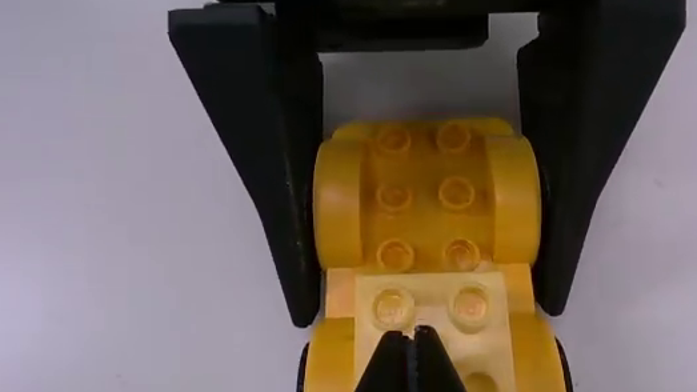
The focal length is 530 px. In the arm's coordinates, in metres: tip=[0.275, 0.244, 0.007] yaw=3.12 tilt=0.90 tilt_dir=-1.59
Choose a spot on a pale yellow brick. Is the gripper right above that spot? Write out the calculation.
Pale yellow brick: at (497, 308)
Going straight down, the gripper lands at: (413, 376)
Gap right in the picture ~ 0.019 m
Gap up in the picture ~ 0.011 m
Picture right, in the arm's axes = (cos(yaw), sin(yaw)) = (cos(3.12), sin(3.12)) = (-1.000, 0.022)
Picture up, in the arm's axes = (-sin(yaw), cos(yaw)) = (-0.022, -1.000)
Move = gap right * picture right + gap up * picture up = 0.019 * (-1.000, 0.022) + 0.011 * (-0.022, -1.000) = (-0.019, -0.011) m
Goal = tip + move = (0.275, 0.244) + (-0.019, -0.011) = (0.256, 0.233) m
Length of the move = sqrt((-0.019)**2 + (-0.011)**2) = 0.022 m
Lined up (within 0.02 m)? 0.022 >= 0.02, so no
